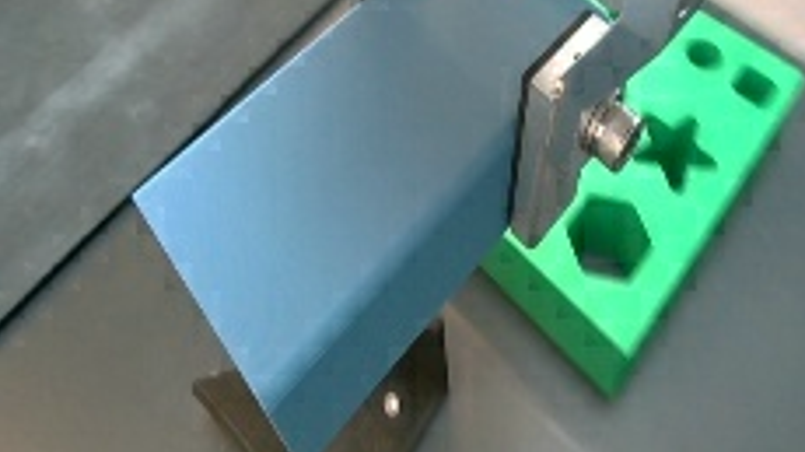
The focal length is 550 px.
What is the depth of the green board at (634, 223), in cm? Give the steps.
Actual size ≈ 23.2 cm
Opposite edges: (547, 331), (771, 57)
Size in pixels = √((771 − 547)² + (331 − 57)²) = 354 px
Distance from the camera = focal length × actual size / size in pixels = 550 × 23.2 / 354 = 36.0 cm
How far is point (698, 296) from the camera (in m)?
0.376
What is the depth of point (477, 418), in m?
0.350
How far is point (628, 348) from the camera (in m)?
0.310
